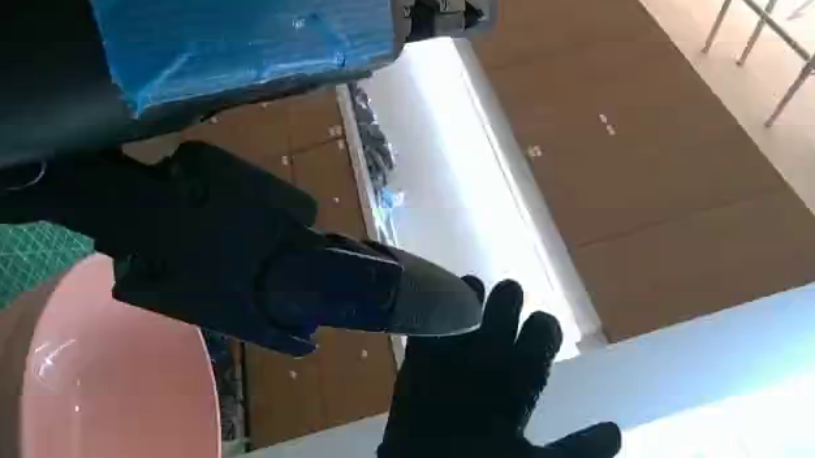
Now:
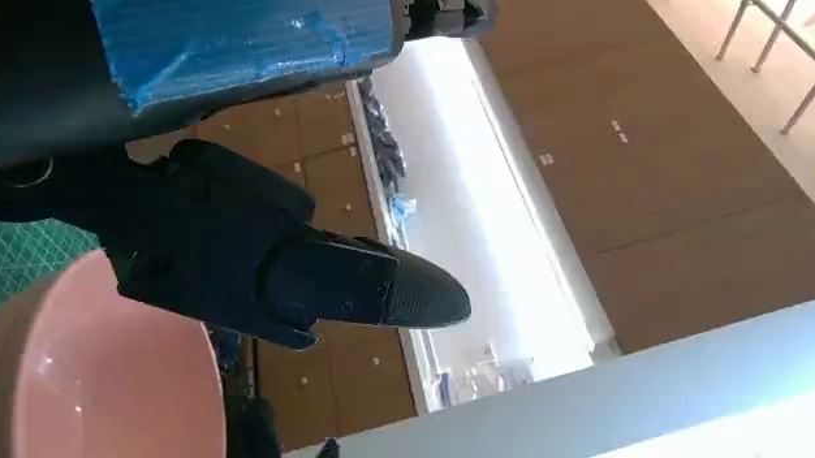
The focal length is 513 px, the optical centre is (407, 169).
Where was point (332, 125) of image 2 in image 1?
[320, 118]
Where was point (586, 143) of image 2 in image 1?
[573, 135]
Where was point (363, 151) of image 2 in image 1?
[352, 144]
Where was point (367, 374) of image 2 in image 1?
[356, 366]
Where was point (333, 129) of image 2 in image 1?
[321, 123]
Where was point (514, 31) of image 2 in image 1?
[502, 24]
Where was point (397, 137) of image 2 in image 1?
[385, 129]
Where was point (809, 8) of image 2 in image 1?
[792, 2]
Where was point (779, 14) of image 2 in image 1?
[763, 8]
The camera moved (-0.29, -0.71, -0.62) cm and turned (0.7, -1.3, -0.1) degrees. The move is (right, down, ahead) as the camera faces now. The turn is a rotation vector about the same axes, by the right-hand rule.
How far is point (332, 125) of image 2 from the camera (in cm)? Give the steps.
In image 1: (320, 118)
Lens distortion: small
With the camera's turn undone = (320, 118) rotated by (-0.7, 1.3, 0.1) degrees = (332, 124)
Parallax in y = 124 − 125 = -1 px, too small to triangulate
Depth by eye ≈ 261.3 cm
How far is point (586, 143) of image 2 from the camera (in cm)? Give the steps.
In image 1: (573, 135)
Lens distortion: small
With the camera's turn undone = (573, 135) rotated by (-0.7, 1.3, 0.1) degrees = (586, 141)
Parallax in y = 141 − 143 = -2 px, too small to triangulate
Depth by eye ≈ 220.6 cm
